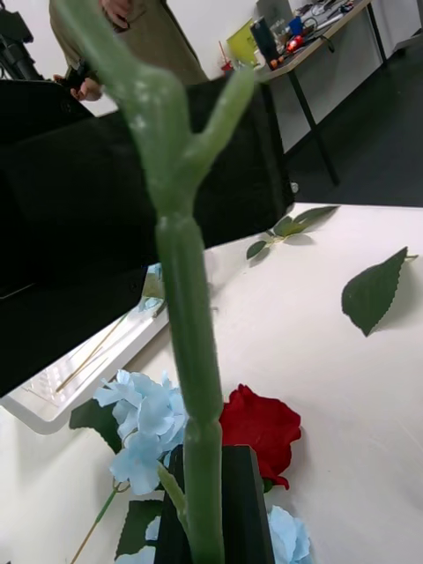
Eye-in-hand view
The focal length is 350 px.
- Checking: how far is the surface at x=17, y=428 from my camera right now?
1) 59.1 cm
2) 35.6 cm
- 1)
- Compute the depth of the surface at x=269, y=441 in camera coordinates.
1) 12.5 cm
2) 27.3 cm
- 2)
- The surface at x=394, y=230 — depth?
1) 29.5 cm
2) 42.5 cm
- 2)
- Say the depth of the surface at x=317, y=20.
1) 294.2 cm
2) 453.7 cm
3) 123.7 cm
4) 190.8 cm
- 4)
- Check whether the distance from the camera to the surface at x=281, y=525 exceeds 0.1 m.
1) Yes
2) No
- 1)
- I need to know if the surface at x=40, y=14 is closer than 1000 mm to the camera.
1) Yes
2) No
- 2)
